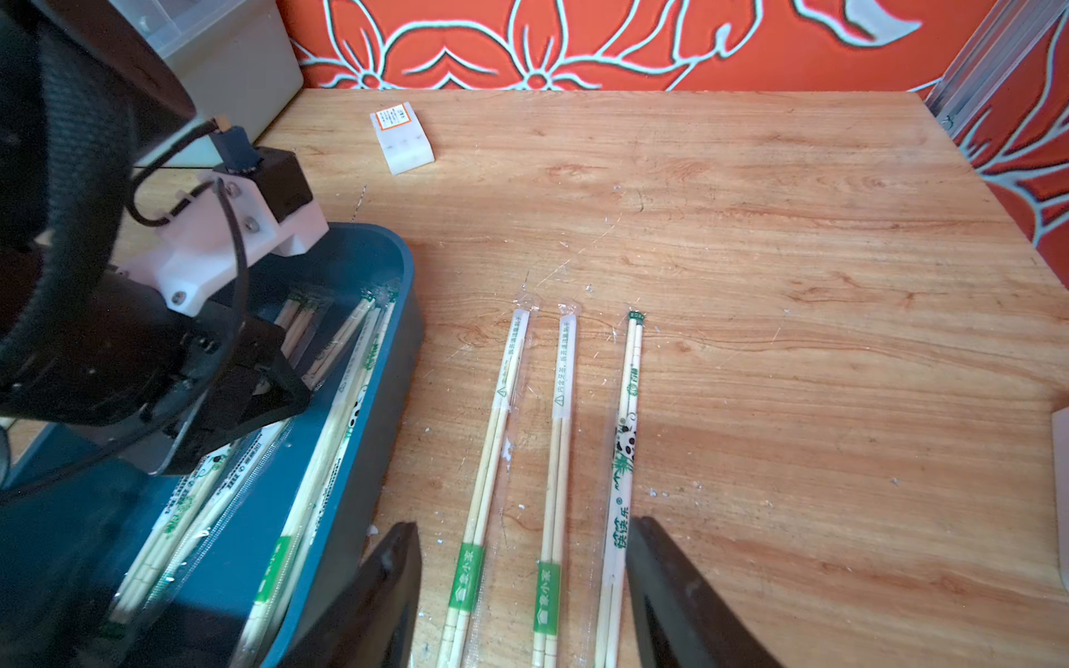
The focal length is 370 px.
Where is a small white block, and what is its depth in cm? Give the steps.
Pixel: (398, 131)
Edges: (380, 146), (422, 129)
Size in the image = √((422 − 380)² + (146 − 129)²) = 45 px
Actual size ≈ 4.8 cm
Depth = focal length × actual size / size in the image = 370 × 4.8 / 45 = 39.5 cm
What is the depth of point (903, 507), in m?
0.20
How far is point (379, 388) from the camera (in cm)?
19.2
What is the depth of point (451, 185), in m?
0.38
